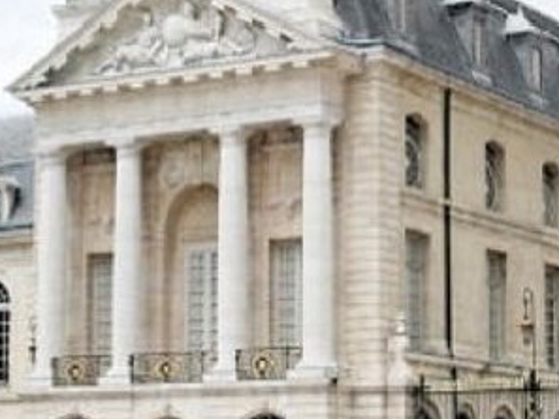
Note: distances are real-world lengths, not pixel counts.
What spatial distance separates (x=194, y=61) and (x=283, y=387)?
25.2 ft

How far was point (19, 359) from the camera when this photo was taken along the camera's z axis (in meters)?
61.7

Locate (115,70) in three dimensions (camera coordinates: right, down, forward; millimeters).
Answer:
(-3736, -3182, 50860)

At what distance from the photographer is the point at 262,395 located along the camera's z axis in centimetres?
4752

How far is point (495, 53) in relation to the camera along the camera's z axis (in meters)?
54.1

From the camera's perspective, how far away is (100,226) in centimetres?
5267

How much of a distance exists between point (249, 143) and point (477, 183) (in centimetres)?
553

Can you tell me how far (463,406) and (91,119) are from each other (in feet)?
36.2

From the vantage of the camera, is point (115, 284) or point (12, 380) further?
point (12, 380)

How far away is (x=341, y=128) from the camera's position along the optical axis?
4818 centimetres

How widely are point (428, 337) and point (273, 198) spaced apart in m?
4.62

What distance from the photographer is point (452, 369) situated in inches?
1939

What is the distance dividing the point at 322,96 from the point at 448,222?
4684 mm

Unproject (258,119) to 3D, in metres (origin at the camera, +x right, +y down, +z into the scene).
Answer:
(-0.45, -1.97, 48.45)

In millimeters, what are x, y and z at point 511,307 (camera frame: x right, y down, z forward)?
(5465, 2313, 52294)

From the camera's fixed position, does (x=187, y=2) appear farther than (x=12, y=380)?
No

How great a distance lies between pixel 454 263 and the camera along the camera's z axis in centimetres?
4997

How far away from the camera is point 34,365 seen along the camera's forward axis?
5233 cm

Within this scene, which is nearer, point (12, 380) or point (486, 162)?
point (486, 162)

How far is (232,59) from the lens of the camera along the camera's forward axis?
48.6 meters

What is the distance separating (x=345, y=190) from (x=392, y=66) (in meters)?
2.87
